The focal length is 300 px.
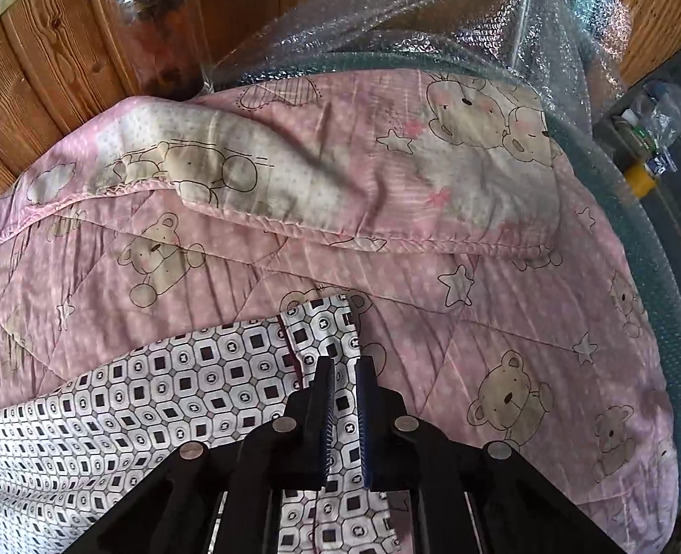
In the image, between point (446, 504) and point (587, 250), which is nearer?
point (446, 504)

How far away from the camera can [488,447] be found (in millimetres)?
65

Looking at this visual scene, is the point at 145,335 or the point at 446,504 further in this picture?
the point at 145,335

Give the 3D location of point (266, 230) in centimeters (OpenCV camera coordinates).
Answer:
(-4.6, -2.9, 18.3)

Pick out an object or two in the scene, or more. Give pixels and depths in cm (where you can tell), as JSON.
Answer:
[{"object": "quilt", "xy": [495, 322], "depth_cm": 16.6}, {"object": "glass jar", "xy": [149, 26]}, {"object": "garment", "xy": [175, 396], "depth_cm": 13.7}]

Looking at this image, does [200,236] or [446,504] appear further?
[200,236]

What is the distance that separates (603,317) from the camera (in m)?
0.17

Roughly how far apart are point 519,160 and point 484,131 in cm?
3.9

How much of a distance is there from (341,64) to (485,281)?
238 mm

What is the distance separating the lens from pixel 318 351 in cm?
14.9

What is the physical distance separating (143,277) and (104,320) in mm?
44

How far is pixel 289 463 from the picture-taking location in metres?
0.07

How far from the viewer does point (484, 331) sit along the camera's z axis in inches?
6.46

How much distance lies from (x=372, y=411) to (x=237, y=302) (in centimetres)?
10.8

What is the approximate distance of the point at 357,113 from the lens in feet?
0.71

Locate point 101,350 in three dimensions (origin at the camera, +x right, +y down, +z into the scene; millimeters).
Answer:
(-159, 47, 151)

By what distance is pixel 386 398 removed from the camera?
3.76 inches

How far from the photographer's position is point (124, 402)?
0.426 ft
